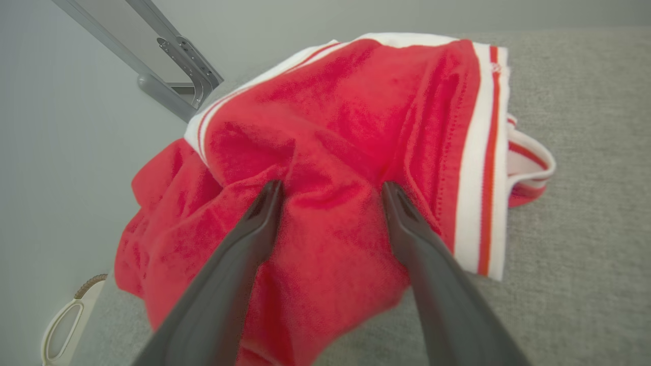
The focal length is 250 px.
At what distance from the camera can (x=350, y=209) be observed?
0.324 feet

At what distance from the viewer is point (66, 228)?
1.418ft

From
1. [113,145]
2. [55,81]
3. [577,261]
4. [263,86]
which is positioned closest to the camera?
[577,261]

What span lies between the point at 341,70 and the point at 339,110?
2.3 cm

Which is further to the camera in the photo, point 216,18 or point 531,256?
point 216,18

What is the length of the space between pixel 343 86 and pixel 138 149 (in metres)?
0.592

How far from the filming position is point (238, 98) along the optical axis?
12.9 cm

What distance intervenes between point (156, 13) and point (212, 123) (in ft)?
2.060

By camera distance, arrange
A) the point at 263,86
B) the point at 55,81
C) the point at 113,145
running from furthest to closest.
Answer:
the point at 113,145 → the point at 55,81 → the point at 263,86

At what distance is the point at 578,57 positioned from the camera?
13.3 cm

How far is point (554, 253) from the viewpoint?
0.092 meters

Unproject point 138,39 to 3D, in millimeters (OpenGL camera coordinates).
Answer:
(-406, 297, -526)

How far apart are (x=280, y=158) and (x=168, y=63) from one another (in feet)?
2.189

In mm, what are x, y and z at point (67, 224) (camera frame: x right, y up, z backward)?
(-471, -92, -433)

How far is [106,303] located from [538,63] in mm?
310

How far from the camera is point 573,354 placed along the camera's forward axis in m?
0.078

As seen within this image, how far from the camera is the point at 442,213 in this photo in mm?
88

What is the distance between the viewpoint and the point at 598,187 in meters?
0.098

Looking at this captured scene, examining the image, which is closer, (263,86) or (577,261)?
(577,261)

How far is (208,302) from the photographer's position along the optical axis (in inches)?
2.34

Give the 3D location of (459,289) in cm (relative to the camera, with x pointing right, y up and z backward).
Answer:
(3.4, -2.9, -6.2)

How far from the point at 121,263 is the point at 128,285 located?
17 millimetres

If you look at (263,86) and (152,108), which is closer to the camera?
(263,86)
